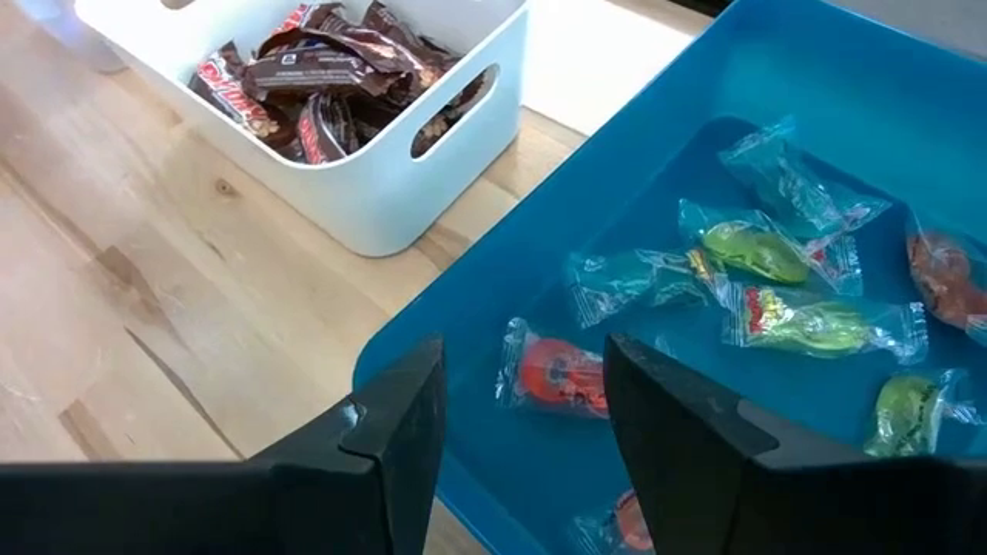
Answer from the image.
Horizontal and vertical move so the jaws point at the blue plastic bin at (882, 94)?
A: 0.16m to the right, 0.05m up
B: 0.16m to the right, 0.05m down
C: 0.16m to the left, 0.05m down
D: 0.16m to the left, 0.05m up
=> A
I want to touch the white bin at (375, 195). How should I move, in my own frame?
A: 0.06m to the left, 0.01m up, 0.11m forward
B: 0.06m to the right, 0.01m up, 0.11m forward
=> A
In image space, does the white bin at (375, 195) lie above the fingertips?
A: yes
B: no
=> A
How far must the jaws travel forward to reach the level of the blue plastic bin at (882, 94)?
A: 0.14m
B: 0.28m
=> A
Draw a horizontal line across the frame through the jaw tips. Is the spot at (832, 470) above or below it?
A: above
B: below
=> B
